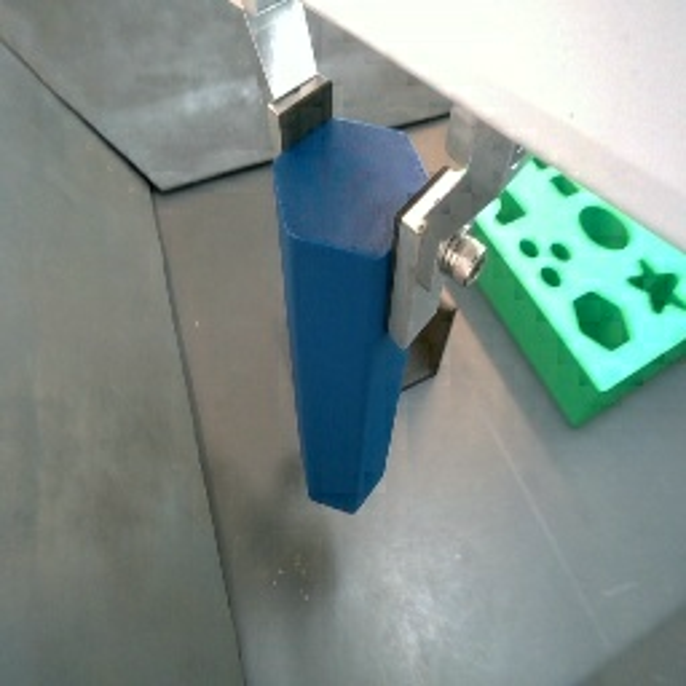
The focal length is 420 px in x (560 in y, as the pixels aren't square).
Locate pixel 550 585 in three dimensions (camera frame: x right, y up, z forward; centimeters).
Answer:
(16.6, -14.0, 31.9)

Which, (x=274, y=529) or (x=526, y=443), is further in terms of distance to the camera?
(x=526, y=443)

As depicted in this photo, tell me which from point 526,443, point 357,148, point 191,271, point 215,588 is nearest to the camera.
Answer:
point 357,148

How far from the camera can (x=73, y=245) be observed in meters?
0.364

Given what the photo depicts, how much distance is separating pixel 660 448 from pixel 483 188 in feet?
1.289

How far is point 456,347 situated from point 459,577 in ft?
0.548

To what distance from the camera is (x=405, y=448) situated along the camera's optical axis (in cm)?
36.7

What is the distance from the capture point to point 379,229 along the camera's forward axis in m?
0.119

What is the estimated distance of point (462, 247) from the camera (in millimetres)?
106

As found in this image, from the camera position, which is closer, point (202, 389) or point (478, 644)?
point (478, 644)

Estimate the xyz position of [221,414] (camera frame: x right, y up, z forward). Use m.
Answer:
(-0.103, -0.048, 0.377)

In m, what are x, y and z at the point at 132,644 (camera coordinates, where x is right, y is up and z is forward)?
(-0.117, -0.131, 0.240)

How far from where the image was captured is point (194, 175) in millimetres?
510

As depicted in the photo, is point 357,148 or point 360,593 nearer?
point 357,148

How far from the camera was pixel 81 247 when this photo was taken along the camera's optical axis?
1.216 ft

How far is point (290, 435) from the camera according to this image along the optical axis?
36.9 centimetres

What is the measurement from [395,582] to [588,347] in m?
0.224

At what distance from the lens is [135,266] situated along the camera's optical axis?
0.409m

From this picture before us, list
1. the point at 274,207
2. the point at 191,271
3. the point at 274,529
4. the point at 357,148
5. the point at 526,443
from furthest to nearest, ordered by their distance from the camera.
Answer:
1. the point at 274,207
2. the point at 191,271
3. the point at 526,443
4. the point at 274,529
5. the point at 357,148

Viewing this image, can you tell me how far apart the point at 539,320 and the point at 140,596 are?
361 millimetres

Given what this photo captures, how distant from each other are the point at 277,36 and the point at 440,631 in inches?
11.94

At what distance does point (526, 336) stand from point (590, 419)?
80mm

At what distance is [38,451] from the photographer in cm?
25.7
